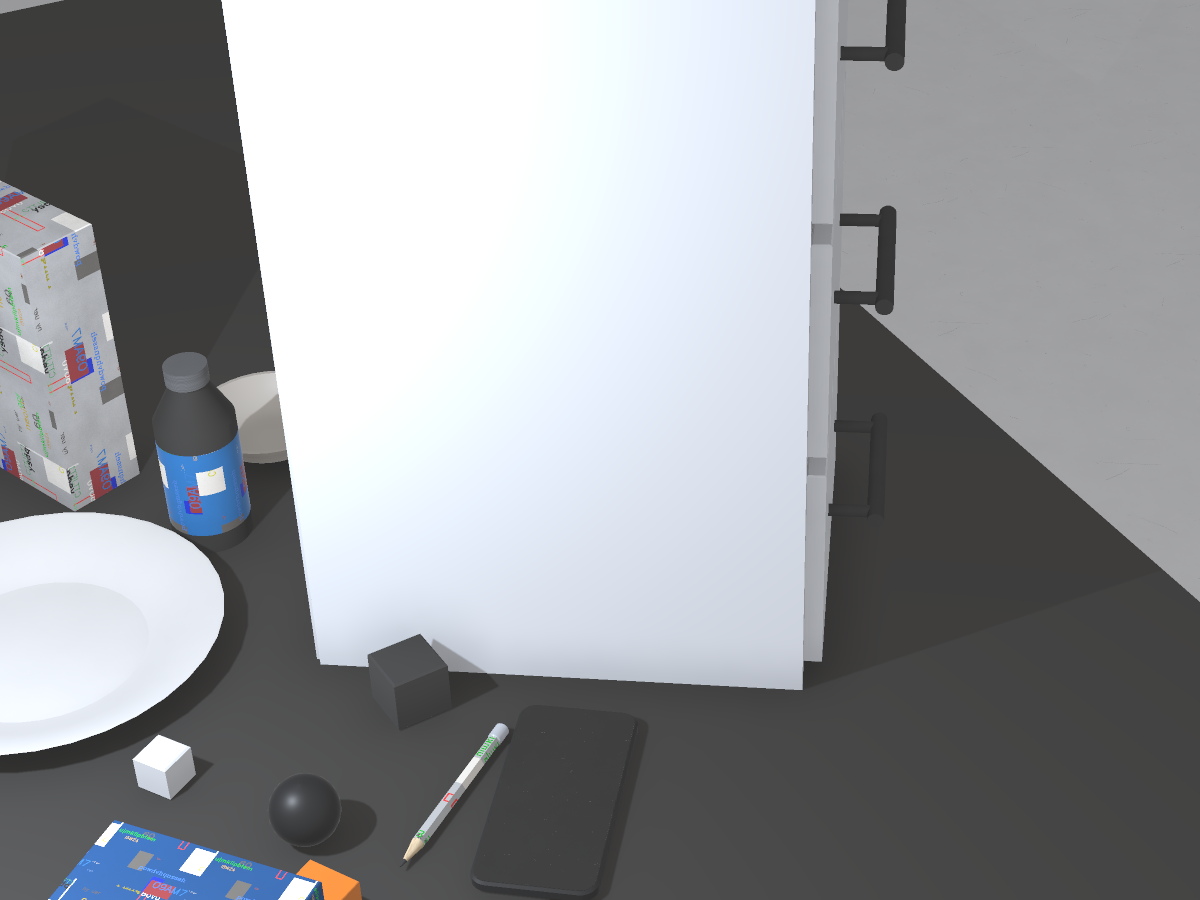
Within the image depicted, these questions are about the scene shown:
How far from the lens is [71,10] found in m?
2.321

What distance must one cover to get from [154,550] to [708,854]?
46.4 centimetres

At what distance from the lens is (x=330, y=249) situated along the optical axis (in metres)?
1.259

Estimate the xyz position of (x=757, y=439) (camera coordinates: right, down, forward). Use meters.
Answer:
(0.092, -0.006, 1.298)

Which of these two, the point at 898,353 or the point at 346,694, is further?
the point at 898,353

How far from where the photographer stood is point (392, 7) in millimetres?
1168

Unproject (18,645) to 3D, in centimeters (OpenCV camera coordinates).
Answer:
(-38.3, 12.9, 146.3)

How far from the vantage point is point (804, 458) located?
130.1 centimetres

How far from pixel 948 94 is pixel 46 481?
213.1 centimetres

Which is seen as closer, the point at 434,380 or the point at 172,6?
the point at 434,380

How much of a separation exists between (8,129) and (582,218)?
1044 mm

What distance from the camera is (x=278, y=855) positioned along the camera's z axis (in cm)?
130.2

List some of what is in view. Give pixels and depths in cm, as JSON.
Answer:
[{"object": "bottle", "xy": [201, 457], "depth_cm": 149.9}, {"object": "pencil", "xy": [456, 790], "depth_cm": 132.9}]

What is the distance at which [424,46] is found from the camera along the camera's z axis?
117.9 cm

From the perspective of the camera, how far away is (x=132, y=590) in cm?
150.4

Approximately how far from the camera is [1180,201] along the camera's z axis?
10.248ft

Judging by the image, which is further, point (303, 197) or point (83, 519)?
point (83, 519)

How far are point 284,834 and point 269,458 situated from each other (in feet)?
1.267
